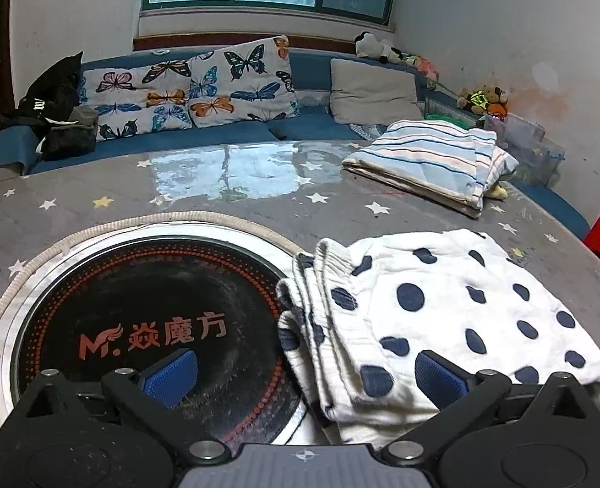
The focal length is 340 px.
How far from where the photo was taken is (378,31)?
2.477m

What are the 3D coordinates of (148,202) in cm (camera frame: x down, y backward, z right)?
(-4.8, -35.2, -16.9)

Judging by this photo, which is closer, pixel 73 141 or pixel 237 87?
pixel 73 141

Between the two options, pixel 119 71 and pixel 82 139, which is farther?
pixel 119 71

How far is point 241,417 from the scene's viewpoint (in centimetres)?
18.0

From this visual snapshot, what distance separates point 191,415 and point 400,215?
0.309 metres

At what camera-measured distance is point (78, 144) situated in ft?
3.810

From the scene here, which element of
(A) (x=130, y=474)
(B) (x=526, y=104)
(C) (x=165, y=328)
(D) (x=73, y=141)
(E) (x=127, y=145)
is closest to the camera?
(A) (x=130, y=474)

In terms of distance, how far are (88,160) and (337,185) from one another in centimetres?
119.5

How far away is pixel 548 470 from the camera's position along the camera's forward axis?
0.038m

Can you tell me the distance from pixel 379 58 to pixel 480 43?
28.31 inches

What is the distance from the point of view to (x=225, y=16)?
6.550ft

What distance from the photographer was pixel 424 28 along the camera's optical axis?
7.174ft

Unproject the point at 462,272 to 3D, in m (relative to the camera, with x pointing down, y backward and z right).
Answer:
(0.022, -0.250, 0.130)

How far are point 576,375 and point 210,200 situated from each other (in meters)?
0.386

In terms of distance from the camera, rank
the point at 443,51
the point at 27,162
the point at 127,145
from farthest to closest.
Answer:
the point at 443,51
the point at 127,145
the point at 27,162

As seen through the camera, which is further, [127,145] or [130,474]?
[127,145]

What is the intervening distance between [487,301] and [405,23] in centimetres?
299.9

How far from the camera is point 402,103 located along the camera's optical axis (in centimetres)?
194.6

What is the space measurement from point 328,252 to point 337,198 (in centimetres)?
19.1

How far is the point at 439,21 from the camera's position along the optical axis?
2.033m

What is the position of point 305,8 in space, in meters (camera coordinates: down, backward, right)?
(-1.931, -2.295, 0.035)

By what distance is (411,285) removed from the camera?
0.223m
